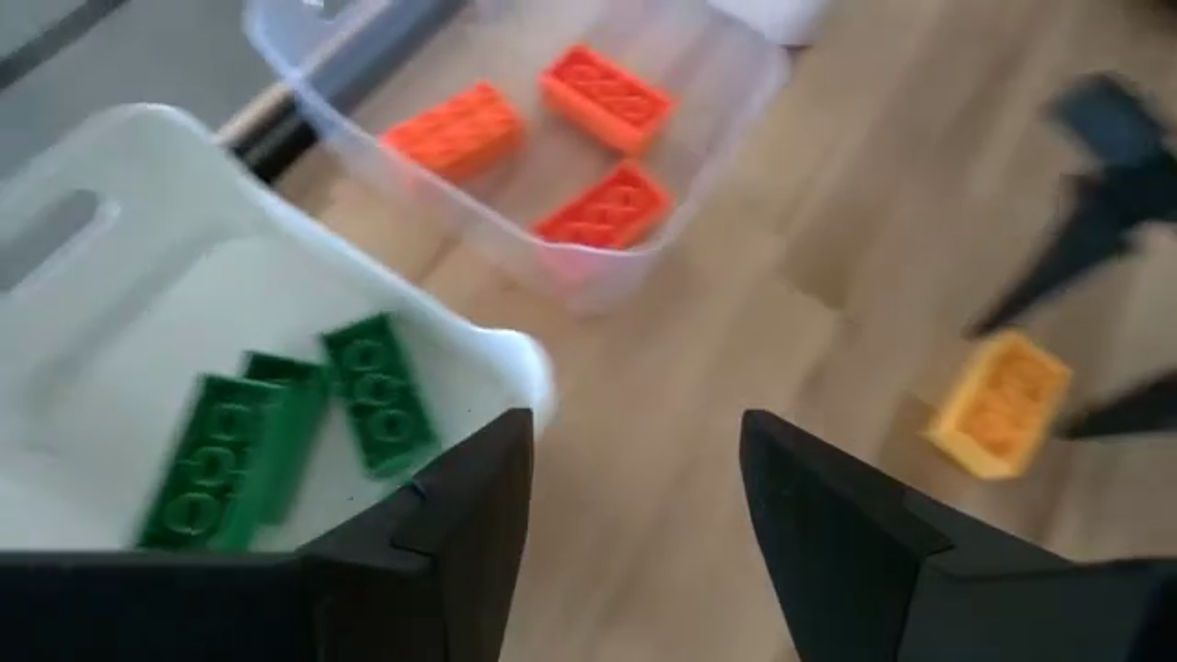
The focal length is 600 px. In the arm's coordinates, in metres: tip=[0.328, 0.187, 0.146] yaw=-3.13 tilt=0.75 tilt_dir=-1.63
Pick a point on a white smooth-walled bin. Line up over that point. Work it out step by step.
White smooth-walled bin: pixel (166, 276)
Where the gripper would land: (593, 525)
Gap right in the picture ≈ -0.198 m
Gap up in the picture ≈ 0.106 m
Picture right, in the arm's axes = (cos(yaw), sin(yaw)) = (cos(-3.13), sin(-3.13)) = (-1.000, -0.012)
Picture up, in the arm's axes = (-sin(yaw), cos(yaw)) = (0.012, -1.000)
Move = gap right * picture right + gap up * picture up = -0.198 * (-1.000, -0.012) + 0.106 * (0.012, -1.000) = (0.199, -0.104) m
New position = tip + move = (0.328, 0.187) + (0.199, -0.104) = (0.527, 0.083) m
Distance to move = sqrt(0.199^2 + (-0.104)^2) = 0.225 m
Lined up to begin with (within 0.02 m)? 0.225 >= 0.02, so no
